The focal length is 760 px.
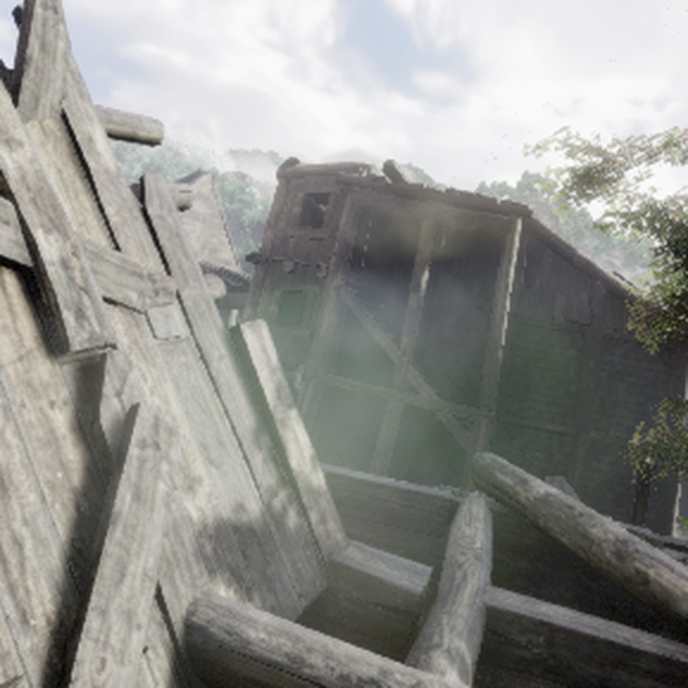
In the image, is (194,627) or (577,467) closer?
(194,627)

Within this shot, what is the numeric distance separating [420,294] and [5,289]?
16479 millimetres

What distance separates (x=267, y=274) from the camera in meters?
21.5

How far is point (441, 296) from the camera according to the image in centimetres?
2226

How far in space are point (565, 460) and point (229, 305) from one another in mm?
11852

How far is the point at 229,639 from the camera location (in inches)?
168

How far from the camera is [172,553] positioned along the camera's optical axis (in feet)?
14.5

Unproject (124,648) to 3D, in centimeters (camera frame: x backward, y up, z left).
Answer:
(-387, -142, 102)

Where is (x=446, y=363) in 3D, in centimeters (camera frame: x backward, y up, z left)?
(-2214, -49, -303)

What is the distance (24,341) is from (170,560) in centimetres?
142

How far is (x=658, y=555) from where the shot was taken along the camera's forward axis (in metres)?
6.36

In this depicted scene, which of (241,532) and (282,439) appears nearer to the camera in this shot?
(241,532)

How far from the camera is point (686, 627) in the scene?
5.86 metres

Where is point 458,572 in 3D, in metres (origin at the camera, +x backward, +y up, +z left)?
(-6.00, -1.72, -0.90)

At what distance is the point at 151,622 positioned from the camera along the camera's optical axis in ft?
13.5

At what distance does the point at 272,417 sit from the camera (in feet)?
18.8

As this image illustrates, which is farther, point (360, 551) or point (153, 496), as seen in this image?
point (360, 551)

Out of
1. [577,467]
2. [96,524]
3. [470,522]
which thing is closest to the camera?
[96,524]

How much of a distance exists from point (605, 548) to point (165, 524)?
414 centimetres

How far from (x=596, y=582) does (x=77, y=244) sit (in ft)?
19.7

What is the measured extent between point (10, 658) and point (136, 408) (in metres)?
1.37

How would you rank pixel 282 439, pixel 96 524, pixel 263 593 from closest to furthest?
pixel 96 524, pixel 263 593, pixel 282 439

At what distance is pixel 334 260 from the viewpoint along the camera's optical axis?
68.3ft
